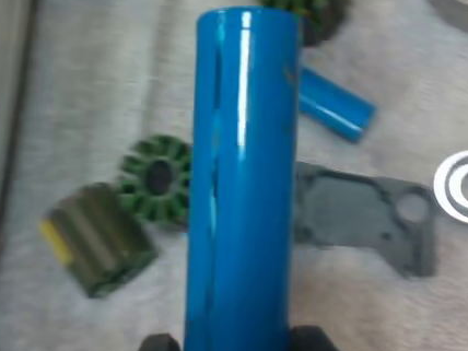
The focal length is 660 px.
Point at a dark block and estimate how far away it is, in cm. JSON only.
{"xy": [97, 243], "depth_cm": 28.8}
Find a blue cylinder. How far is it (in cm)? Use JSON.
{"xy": [245, 208], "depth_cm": 8.2}
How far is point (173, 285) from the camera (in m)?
0.307
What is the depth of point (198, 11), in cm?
32.6
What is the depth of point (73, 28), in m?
0.343
